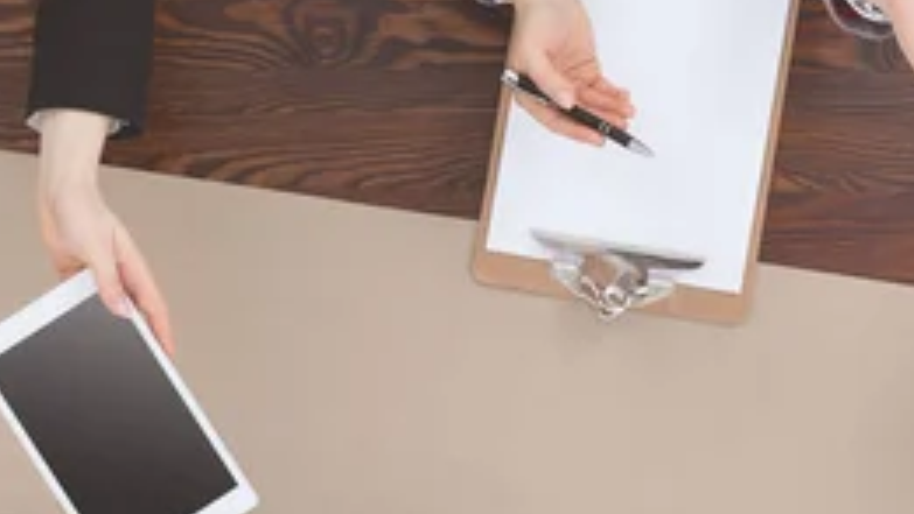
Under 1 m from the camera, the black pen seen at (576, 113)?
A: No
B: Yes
A
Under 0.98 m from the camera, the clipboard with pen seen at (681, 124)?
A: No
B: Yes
A
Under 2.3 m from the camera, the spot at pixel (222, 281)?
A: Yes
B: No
A
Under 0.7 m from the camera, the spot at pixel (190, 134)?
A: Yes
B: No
B
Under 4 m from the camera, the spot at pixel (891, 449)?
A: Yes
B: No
A
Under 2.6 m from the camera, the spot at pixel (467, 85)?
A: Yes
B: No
A
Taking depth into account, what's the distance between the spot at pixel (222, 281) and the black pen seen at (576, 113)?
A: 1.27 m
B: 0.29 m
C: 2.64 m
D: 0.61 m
B
